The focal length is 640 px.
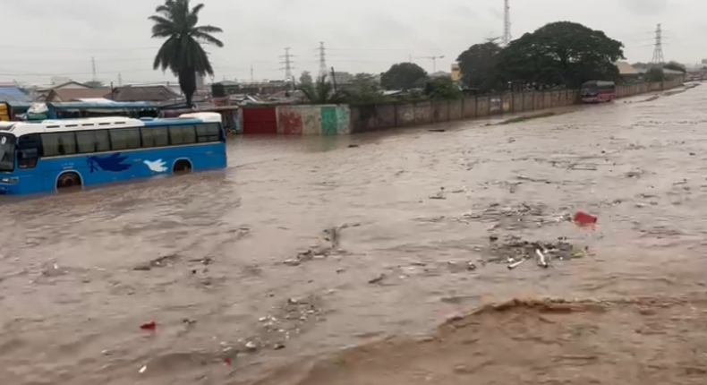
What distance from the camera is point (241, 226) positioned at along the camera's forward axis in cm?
1345

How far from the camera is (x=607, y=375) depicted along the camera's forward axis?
5750 millimetres

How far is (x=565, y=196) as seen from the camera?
15281 mm

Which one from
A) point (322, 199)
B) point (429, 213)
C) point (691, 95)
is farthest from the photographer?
point (691, 95)

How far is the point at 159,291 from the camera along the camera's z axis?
8.95 meters

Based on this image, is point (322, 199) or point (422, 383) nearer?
point (422, 383)

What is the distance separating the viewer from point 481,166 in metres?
22.0

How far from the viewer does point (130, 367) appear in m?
6.50

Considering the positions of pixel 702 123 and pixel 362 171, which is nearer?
pixel 362 171

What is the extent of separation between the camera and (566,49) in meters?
74.7

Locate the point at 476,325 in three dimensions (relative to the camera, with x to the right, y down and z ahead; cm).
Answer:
(137, 148, 714)

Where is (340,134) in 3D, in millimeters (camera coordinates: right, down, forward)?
(-811, -3606, 40000)

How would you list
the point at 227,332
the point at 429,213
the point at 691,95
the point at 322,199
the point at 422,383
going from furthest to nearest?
the point at 691,95 → the point at 322,199 → the point at 429,213 → the point at 227,332 → the point at 422,383

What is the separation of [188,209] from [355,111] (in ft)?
86.2

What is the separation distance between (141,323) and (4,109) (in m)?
27.7

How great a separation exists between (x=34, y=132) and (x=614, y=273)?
15.1 metres

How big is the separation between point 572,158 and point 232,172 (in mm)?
12284

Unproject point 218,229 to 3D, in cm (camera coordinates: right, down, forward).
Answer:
(-277, 76, 1316)

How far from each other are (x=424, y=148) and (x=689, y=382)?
24.5 metres

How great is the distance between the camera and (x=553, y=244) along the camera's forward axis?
34.9 ft

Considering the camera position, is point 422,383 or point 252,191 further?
point 252,191

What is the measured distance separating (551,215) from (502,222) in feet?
4.09

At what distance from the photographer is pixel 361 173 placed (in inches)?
849
